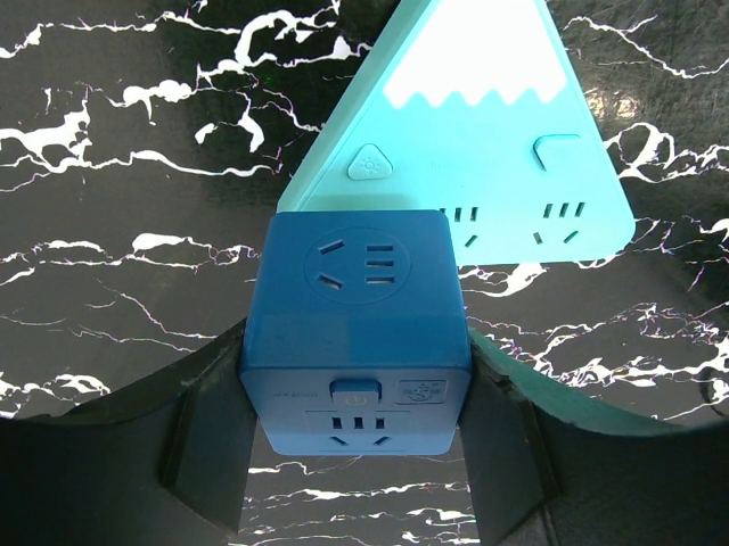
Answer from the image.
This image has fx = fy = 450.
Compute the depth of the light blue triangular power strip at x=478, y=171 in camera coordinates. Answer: About 0.160 m.
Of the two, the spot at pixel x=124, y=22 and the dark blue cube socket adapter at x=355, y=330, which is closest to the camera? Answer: The dark blue cube socket adapter at x=355, y=330.
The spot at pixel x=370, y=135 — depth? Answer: About 0.150 m.
